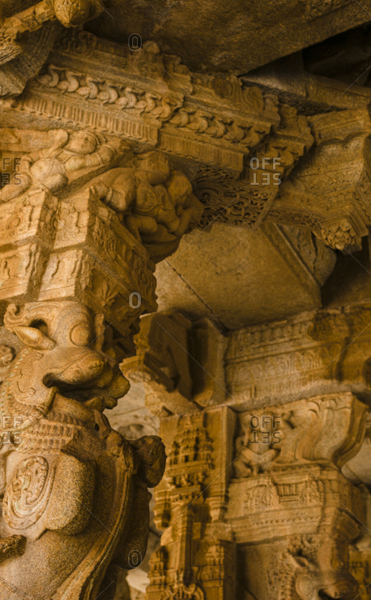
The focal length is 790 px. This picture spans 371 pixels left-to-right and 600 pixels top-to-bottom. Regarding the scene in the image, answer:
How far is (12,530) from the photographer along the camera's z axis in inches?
111

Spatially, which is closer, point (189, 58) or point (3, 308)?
point (3, 308)

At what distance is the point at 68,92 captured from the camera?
3868mm

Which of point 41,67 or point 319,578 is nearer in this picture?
point 41,67

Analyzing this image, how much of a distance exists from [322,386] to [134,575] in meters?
5.88

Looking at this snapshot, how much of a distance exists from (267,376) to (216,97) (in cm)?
273

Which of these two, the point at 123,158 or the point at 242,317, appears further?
the point at 242,317

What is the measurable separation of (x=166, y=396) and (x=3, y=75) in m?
3.13

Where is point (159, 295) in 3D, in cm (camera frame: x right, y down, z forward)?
(-21, -4, 635)

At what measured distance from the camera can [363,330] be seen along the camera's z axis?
20.0 feet

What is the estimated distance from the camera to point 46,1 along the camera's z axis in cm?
347

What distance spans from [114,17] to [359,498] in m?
3.72

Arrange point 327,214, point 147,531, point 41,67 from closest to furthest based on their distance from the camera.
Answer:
1. point 147,531
2. point 41,67
3. point 327,214

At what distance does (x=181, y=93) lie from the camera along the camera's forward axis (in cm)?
404

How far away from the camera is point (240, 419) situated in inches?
250

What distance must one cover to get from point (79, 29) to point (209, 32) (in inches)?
25.4

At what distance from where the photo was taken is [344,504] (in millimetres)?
5468

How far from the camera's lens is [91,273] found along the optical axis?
3.42 metres

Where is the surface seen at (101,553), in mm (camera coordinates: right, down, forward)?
(-308, 937, 2855)

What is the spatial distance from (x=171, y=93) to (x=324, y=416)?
2.85 m

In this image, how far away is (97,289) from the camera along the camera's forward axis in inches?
135

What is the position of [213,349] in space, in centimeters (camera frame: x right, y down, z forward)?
(23, 41, 649)

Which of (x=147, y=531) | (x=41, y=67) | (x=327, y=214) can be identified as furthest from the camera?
(x=327, y=214)
